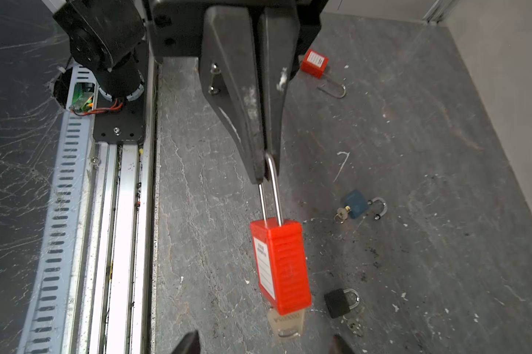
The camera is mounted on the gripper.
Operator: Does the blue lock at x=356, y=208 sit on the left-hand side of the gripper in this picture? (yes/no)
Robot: No
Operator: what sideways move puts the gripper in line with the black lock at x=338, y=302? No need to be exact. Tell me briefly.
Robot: 11 cm right, approximately.
